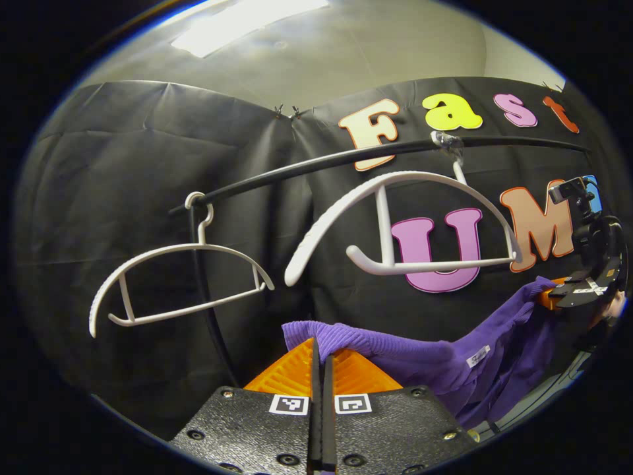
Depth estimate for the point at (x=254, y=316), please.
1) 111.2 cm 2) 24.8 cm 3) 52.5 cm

3)

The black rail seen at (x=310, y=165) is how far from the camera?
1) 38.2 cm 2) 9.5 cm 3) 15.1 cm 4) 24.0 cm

4)

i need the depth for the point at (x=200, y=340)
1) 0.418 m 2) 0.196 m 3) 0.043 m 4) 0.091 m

1)

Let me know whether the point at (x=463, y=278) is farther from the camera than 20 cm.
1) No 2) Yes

2)

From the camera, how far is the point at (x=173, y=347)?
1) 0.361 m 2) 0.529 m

1)

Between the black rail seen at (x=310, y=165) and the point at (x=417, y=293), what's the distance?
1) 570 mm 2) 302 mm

1)

